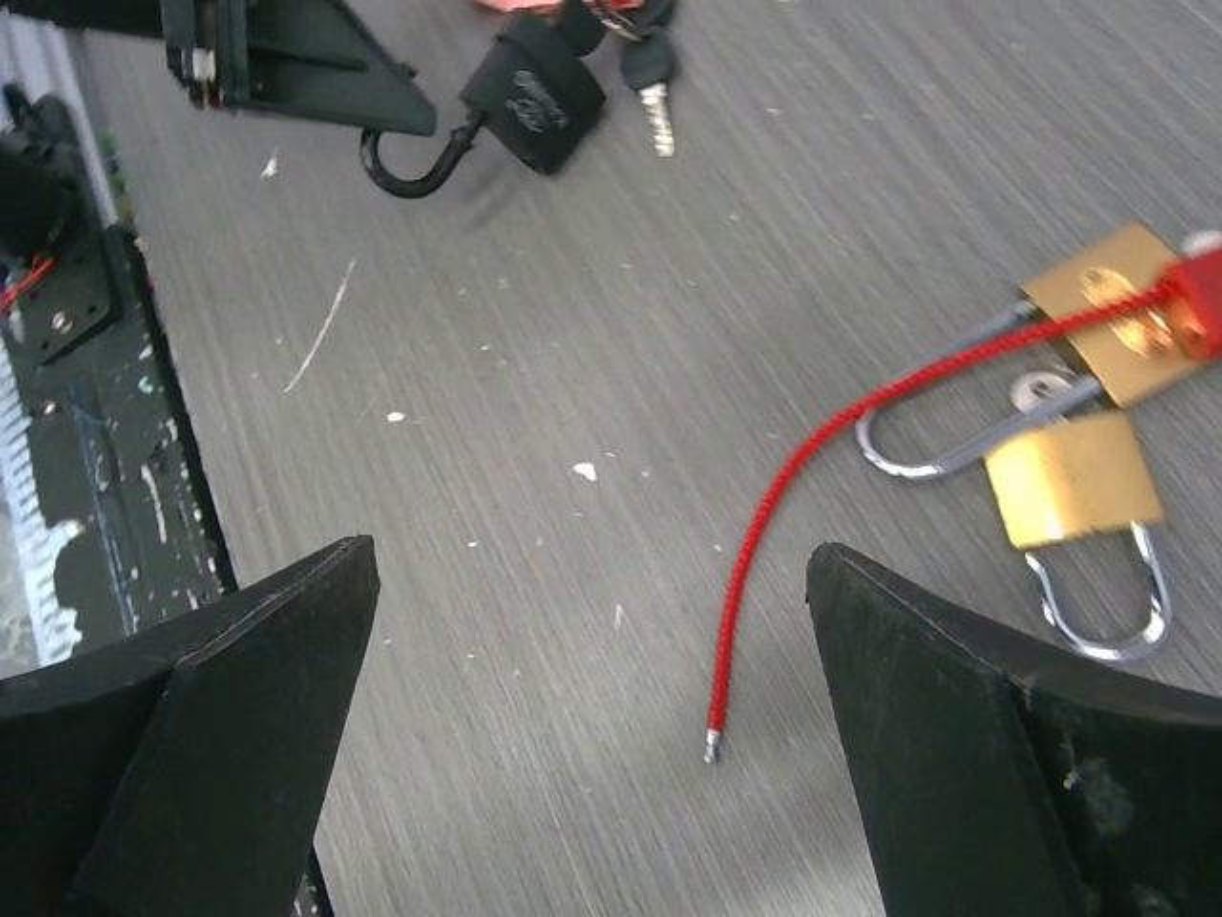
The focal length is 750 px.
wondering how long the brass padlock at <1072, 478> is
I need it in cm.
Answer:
8.3 centimetres
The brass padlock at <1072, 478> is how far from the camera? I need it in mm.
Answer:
255 millimetres
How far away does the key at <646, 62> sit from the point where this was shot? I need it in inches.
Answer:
14.3 inches
